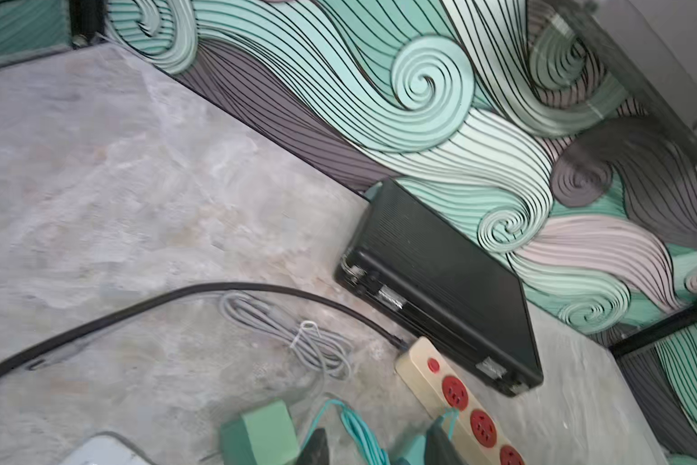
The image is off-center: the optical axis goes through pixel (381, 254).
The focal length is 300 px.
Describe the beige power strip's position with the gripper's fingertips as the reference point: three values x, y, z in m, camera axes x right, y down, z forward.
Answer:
(0.123, 0.142, 0.219)
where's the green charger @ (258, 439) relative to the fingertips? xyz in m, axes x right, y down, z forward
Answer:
(-0.083, 0.064, 0.116)
